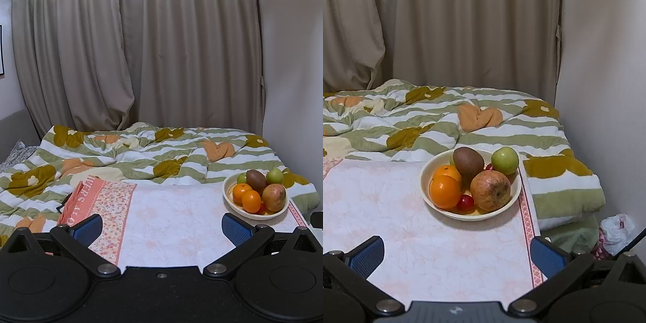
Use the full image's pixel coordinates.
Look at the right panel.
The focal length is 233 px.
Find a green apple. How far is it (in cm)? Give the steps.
Position in the image: (504, 160)
Opposite edges: (492, 153), (518, 166)
Span in the image = sqrt((518 - 492)^2 + (166 - 153)^2) = 29 px
Physical span: about 5.5 cm
Distance from the camera = focal length * physical span / span in the image = 233 * 5.5 / 29 = 44.2 cm
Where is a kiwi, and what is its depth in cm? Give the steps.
Position in the image: (467, 162)
Opposite edges: (457, 169), (478, 153)
Span in the image = sqrt((478 - 457)^2 + (169 - 153)^2) = 26 px
Physical span: about 5.1 cm
Distance from the camera = focal length * physical span / span in the image = 233 * 5.1 / 26 = 45.7 cm
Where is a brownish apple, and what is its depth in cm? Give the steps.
Position in the image: (490, 191)
Opposite edges: (483, 170), (499, 209)
Span in the image = sqrt((499 - 483)^2 + (209 - 170)^2) = 42 px
Physical span: about 7.2 cm
Distance from the camera = focal length * physical span / span in the image = 233 * 7.2 / 42 = 39.9 cm
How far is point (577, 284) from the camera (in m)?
0.069
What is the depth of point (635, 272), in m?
0.066
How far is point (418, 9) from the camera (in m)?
1.129
